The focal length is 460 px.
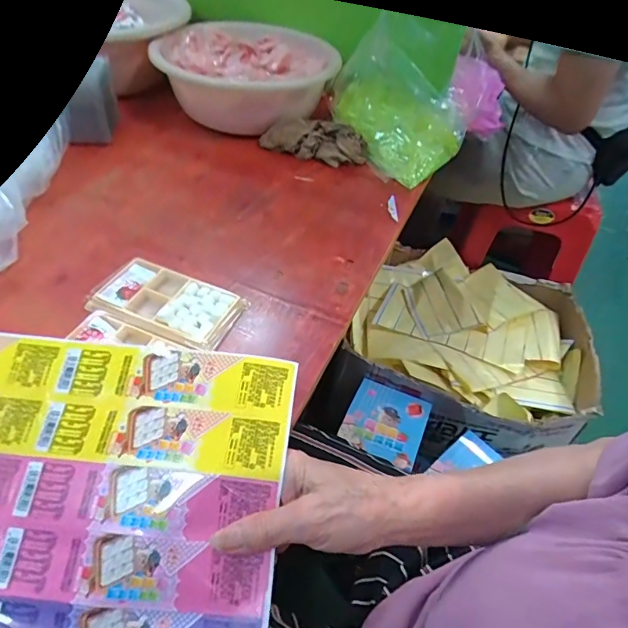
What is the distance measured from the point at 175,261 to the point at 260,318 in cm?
12.2

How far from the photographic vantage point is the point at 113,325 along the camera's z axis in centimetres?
42.1

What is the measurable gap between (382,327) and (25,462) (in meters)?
0.814

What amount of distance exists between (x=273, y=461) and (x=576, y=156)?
934 mm

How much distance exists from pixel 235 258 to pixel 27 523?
0.309m

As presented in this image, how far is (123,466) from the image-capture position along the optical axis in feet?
0.977

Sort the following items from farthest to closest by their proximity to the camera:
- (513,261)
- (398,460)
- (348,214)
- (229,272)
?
(513,261), (398,460), (348,214), (229,272)

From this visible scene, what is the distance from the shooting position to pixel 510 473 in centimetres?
33.1

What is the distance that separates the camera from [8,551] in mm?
286

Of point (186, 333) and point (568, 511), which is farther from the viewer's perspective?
point (186, 333)

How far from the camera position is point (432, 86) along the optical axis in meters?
0.578

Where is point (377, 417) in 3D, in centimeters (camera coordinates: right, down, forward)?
(12.0, 19.6, 86.1)

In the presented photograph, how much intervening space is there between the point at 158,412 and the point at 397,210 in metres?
0.412

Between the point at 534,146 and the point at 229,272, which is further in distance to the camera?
the point at 534,146

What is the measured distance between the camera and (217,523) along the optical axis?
0.941 feet

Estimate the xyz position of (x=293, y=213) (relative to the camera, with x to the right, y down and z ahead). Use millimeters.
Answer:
(-25, -128, 578)

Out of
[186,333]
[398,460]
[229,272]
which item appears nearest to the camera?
[186,333]

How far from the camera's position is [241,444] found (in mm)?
299

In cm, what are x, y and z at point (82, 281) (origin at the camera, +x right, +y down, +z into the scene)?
(-24.2, -3.4, 47.7)

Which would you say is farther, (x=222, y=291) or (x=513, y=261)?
(x=513, y=261)

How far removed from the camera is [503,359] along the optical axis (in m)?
1.035

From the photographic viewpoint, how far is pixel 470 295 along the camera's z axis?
1149mm

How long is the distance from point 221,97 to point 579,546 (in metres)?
0.639
